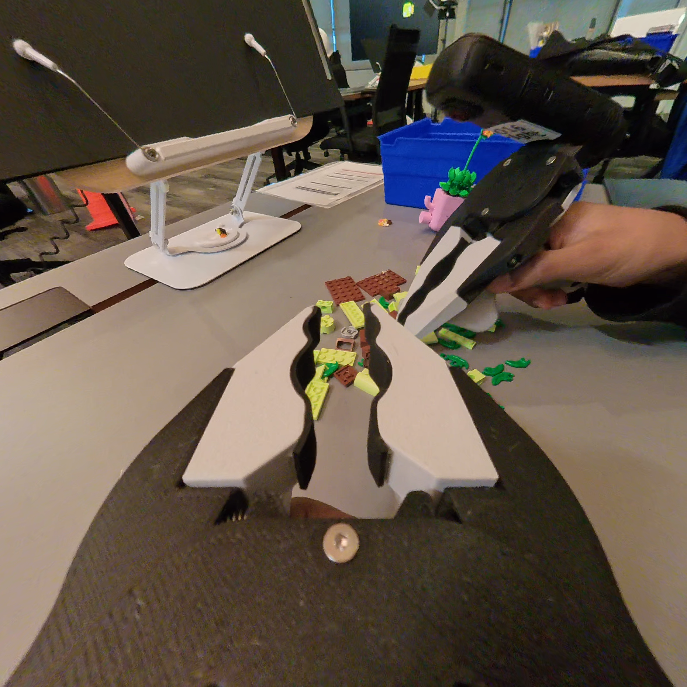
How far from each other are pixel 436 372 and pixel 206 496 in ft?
0.228

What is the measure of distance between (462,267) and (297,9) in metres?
0.451

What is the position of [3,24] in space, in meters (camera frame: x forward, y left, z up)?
(0.208, 0.237, 0.222)

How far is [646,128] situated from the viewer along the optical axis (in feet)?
4.598

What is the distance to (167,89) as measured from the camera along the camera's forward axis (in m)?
0.281

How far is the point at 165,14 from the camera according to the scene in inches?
10.94

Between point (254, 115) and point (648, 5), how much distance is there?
24.166 ft

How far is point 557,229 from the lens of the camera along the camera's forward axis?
0.199 m

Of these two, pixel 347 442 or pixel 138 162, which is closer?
pixel 347 442

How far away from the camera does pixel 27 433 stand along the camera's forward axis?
8.85 inches

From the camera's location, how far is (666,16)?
5.101 ft

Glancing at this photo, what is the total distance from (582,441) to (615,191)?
1.686 feet

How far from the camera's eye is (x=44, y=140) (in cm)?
22.4

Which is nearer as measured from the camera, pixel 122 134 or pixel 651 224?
pixel 651 224

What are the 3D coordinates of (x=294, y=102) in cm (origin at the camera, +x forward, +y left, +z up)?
(38.7, 6.3, 31.5)

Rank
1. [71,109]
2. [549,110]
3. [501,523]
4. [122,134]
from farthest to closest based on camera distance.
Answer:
[122,134]
[71,109]
[549,110]
[501,523]

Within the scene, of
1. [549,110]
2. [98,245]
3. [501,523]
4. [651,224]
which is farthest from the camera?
[98,245]

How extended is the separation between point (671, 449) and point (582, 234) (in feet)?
0.474

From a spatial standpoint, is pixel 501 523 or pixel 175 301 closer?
pixel 501 523

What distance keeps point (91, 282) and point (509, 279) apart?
481 millimetres

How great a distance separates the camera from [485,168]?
1.349ft

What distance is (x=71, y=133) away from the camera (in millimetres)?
234

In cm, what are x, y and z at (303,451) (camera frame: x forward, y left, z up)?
(7.4, 1.0, -2.7)
